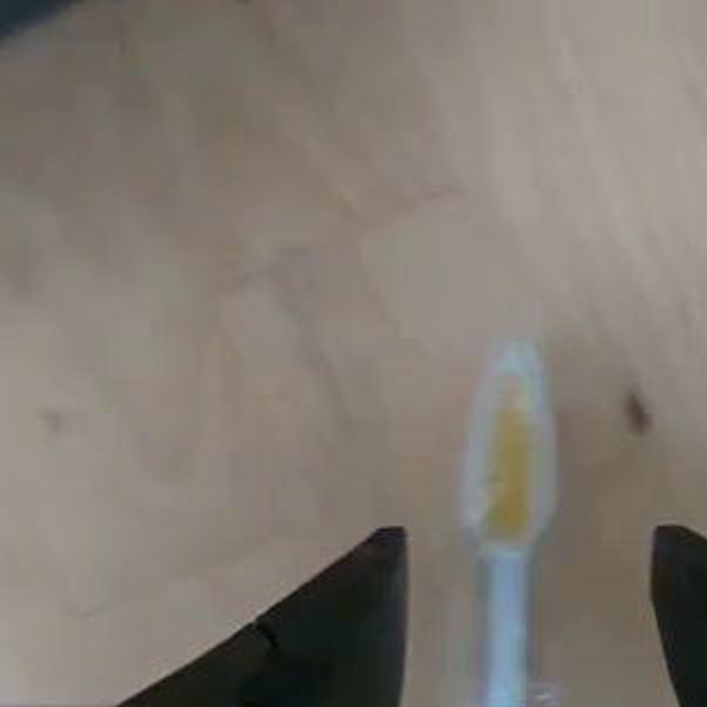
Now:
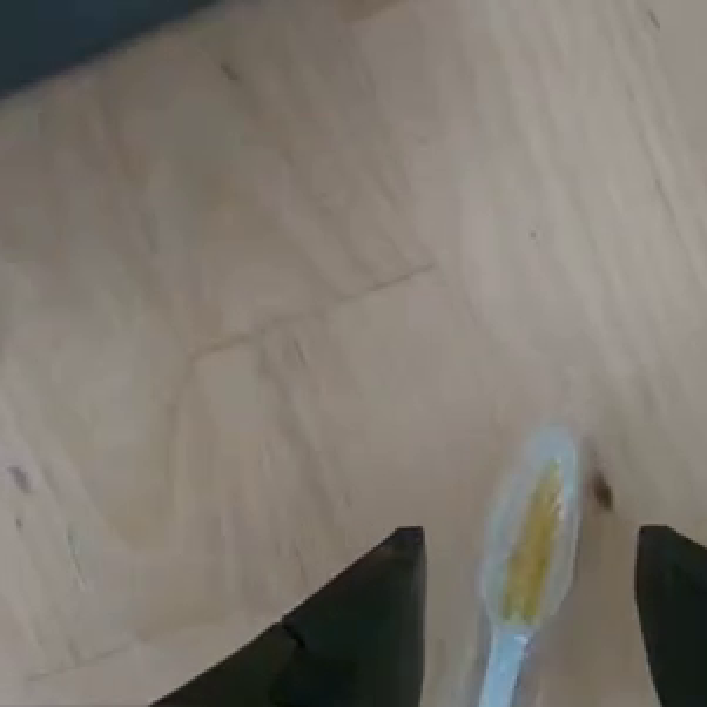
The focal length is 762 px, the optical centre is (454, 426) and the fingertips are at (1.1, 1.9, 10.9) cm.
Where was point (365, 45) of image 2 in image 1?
out of view
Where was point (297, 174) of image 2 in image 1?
[316, 102]
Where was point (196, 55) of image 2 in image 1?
out of view
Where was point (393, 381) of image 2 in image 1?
[420, 308]
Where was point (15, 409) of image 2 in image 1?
[44, 355]
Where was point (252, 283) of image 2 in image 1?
[276, 216]
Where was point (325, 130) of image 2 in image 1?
[342, 53]
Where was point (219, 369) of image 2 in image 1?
[243, 306]
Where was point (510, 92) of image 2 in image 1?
[533, 1]
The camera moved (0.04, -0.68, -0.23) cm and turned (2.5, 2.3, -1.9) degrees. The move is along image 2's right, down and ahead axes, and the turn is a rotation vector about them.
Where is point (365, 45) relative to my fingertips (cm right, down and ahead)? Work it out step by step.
Match in image 1: out of view, so can't triangulate
Depth ≈ 13.1 cm
Right of the camera = (x − centre x) × depth / focal length = (365 − 454) × 13.1 / 762 = -1.5 cm
Down from the camera = (y − centre y) × depth / focal length = (45 − 426) × 13.1 / 762 = -6.5 cm
Offset = (right, down, depth) − fingertips = (-1.5, -6.5, 13.1) − (1.1, 1.9, 10.9) = (-2.6, -8.4, 2.2) cm
Between the fingers? no
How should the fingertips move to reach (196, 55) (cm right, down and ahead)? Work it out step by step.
Match in image 1: out of view, so can't triangulate
Depth ≈ 13.4 cm
Right of the camera = (x − centre x) × depth / focal length = (196 − 454) × 13.4 / 762 = -4.5 cm
Down from the camera = (y − centre y) × depth / focal length = (55 − 426) × 13.4 / 762 = -6.5 cm
Offset = (right, down, depth) − fingertips = (-4.5, -6.5, 13.4) − (1.1, 1.9, 10.9) = (-5.6, -8.4, 2.5) cm
Between the fingers? no
